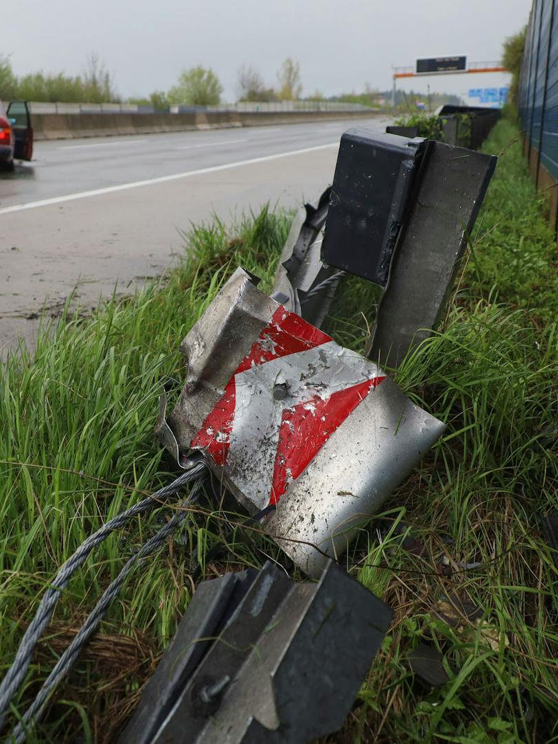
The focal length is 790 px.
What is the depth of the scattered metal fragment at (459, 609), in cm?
210.4
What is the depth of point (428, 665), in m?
1.858
